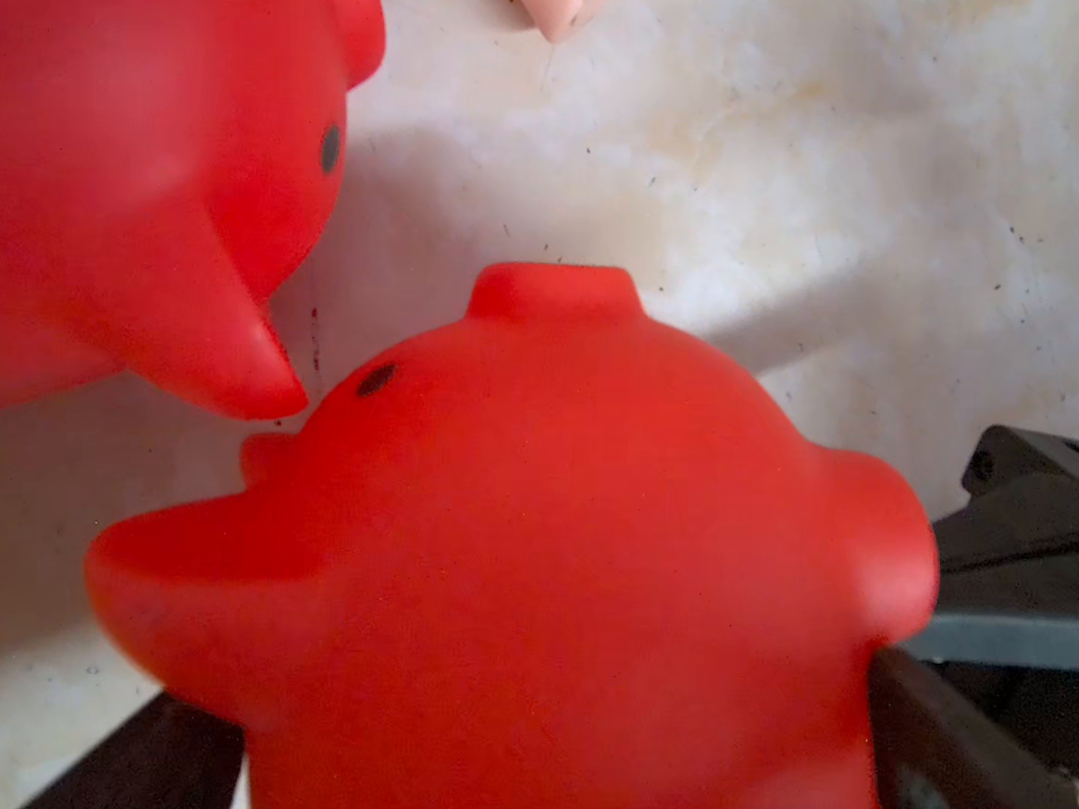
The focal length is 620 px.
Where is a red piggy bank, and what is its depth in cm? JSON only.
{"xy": [537, 605], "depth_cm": 7.3}
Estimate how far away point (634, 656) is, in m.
0.073
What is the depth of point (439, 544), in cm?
7.4
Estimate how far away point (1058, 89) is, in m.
0.249
